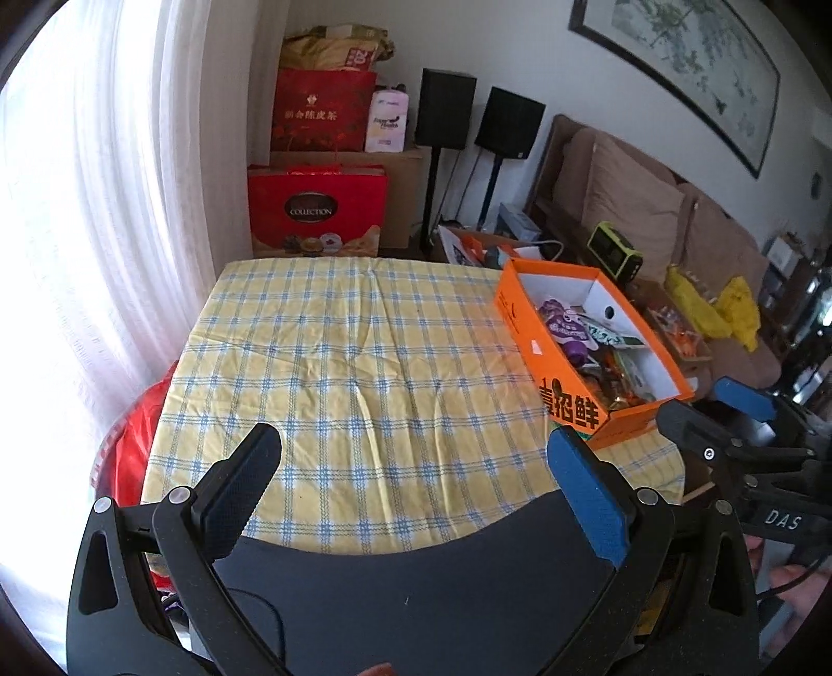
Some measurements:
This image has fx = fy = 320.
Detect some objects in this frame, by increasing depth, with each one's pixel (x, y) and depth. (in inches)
1. purple snack package: [562, 322], 13.9 in
2. orange cardboard box: [524, 286], 16.8 in
3. red collection gift box: [328, 111], 22.6 in
4. green digital clock: [620, 259], 24.3 in
5. red collection gift box: [334, 210], 25.7 in
6. black speaker: [446, 102], 26.4 in
7. black speaker: [511, 122], 31.0 in

